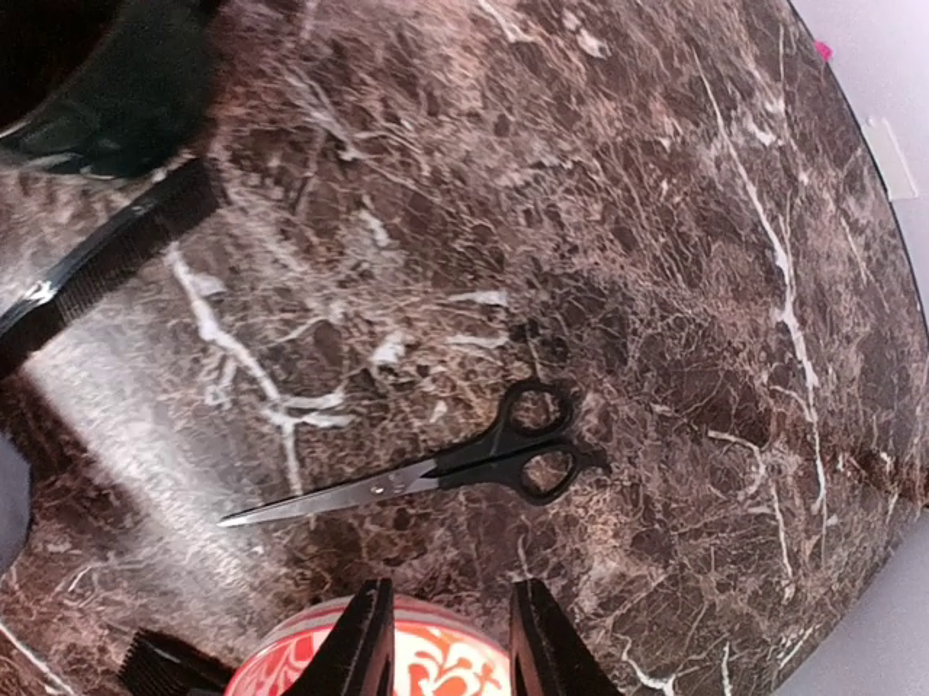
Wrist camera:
If you covered the right half of this photo with your hand, would most of the black comb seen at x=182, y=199 still be visible? -> yes
Would the test x > width / 2 evaluate to true for the green cup? -> no
Suppose a depth sensor's output is colored so far things are bright and near things are dark. Which of the black comb or the green cup shows up darker? -> the green cup
If a depth map placed the green cup at the distance where the black comb really is, would the mapped distance for the green cup be too high or too low? -> too high
